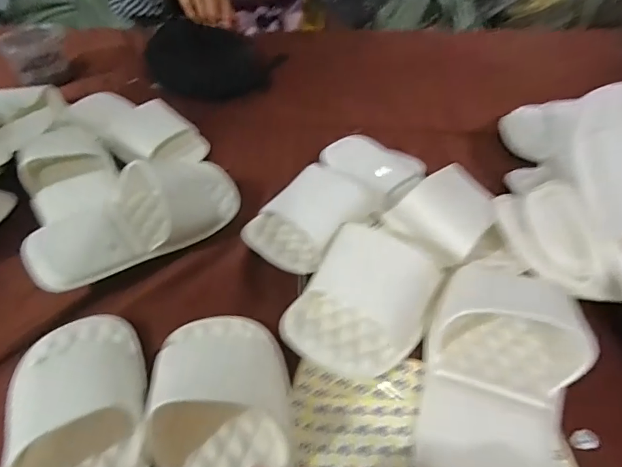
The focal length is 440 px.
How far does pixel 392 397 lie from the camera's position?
1.140ft

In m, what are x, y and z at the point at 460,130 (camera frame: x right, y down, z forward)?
(0.209, -0.146, 0.663)

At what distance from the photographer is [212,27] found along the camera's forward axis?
2.438 feet

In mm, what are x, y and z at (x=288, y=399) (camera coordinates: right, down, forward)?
(-18, 126, 337)

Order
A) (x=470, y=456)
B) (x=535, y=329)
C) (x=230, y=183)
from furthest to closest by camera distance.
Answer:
(x=230, y=183) → (x=535, y=329) → (x=470, y=456)

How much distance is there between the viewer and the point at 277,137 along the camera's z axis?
61.1 cm

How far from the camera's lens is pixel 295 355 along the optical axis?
36.5 centimetres

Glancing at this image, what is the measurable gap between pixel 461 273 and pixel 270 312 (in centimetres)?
17.2

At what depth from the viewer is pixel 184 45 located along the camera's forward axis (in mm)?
740

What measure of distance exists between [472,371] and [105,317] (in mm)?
301

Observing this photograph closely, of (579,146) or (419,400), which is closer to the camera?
(419,400)

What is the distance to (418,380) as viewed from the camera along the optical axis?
14.13 inches

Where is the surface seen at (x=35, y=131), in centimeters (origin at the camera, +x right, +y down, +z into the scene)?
(-34.4, -12.7, 51.3)

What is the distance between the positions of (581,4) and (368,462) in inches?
84.97

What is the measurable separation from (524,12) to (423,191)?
6.357ft

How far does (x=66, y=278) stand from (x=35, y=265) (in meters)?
0.03

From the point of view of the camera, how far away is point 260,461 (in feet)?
0.98

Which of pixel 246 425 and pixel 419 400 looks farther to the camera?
pixel 419 400

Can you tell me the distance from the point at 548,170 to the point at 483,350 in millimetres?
267

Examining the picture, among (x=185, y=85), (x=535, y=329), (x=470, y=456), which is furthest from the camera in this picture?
(x=185, y=85)

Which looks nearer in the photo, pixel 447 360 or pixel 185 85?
pixel 447 360

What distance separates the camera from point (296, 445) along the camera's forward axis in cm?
31.5

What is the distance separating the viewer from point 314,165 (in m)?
0.48
